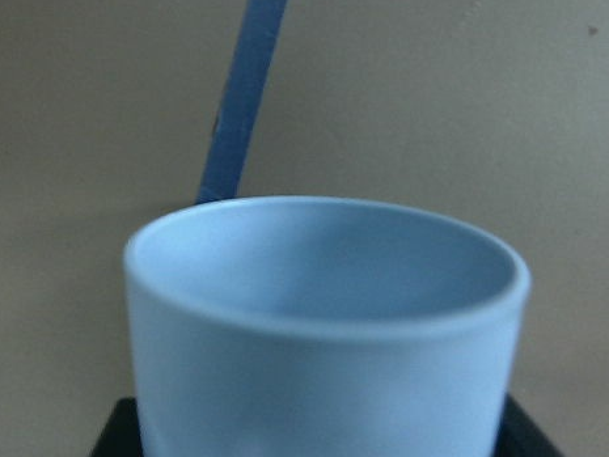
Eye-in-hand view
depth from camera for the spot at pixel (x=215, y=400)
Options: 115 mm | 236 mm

115 mm

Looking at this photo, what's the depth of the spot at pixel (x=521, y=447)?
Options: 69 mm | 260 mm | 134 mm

134 mm

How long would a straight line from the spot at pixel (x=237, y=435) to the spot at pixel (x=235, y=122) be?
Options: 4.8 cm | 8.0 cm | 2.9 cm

8.0 cm

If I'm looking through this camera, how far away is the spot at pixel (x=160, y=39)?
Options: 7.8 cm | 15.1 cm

15.1 cm

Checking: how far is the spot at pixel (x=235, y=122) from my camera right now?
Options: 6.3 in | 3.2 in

6.3 in

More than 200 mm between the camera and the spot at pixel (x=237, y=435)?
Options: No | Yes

No

